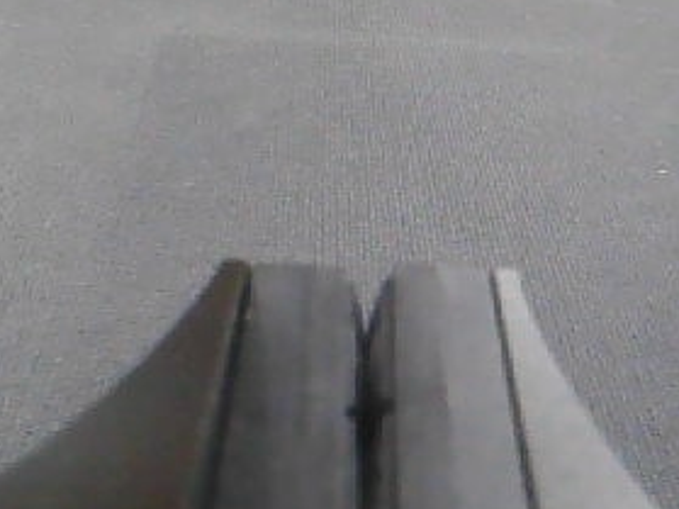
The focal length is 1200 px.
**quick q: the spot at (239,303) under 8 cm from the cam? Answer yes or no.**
No.

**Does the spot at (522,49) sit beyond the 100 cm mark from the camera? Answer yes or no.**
No.

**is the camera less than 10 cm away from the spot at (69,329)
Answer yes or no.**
No.

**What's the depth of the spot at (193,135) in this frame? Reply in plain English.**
47.6 cm.

